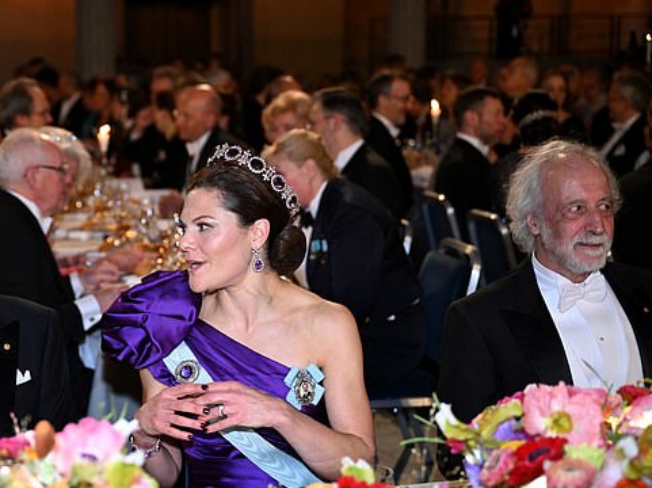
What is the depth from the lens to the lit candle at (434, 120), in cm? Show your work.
Edge pixels: (435, 98), (435, 141)
Real span parallel to the image plane ~ 20.8 cm
Span in pixels = 141 - 98 = 43 px
Focal length ~ 1860 px
Distance from the camera = focal length * real span / span in pixels = 1860 * 20.8 / 43 = 899.7 cm
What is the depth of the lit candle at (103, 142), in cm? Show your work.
Edge pixels: (106, 123), (102, 157)
Real span parallel to the image plane ~ 12.2 cm
Span in pixels = sqrt((106 - 102)**2 + (157 - 123)**2) = 34 px
Distance from the camera = focal length * real span / span in pixels = 1860 * 12.2 / 34 = 667.4 cm
